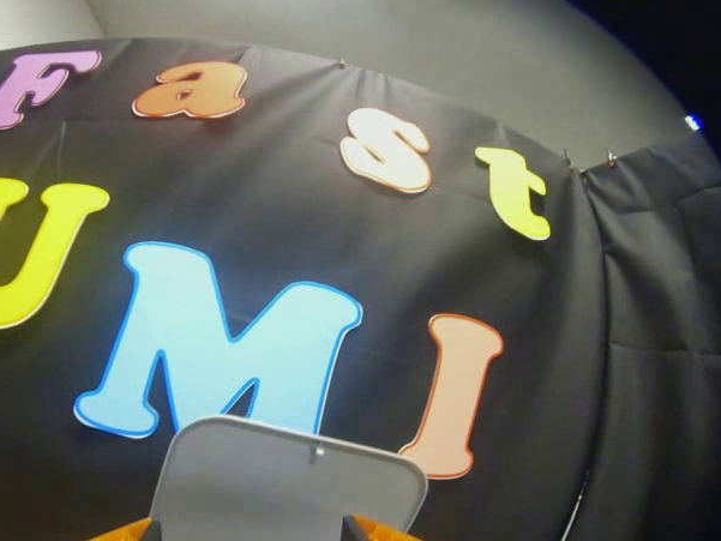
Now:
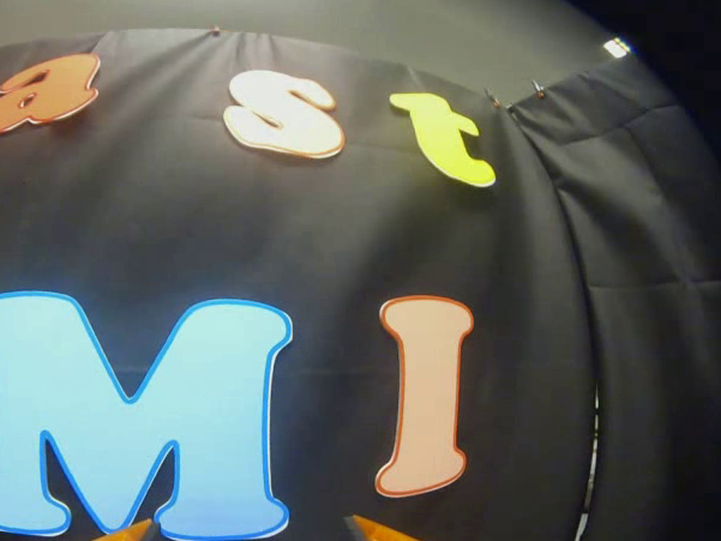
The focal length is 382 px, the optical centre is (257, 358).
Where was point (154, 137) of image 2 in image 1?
[284, 147]
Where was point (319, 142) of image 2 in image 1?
[411, 179]
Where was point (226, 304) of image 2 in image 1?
[317, 286]
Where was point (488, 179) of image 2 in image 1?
[543, 234]
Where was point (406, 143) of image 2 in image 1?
[480, 192]
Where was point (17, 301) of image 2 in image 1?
[164, 249]
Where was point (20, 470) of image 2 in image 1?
[130, 378]
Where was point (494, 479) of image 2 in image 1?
[495, 482]
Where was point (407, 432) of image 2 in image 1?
[430, 422]
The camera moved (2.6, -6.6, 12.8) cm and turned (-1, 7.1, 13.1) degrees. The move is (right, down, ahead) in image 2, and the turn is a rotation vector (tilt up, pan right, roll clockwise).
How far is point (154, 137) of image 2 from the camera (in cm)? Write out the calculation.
Match in image 1: (284, 147)
Lens distortion: too large to triangulate
Depth ~ 41.0 cm
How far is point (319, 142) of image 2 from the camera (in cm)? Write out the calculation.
Match in image 1: (411, 179)
Lens distortion: too large to triangulate
Depth ~ 46.0 cm
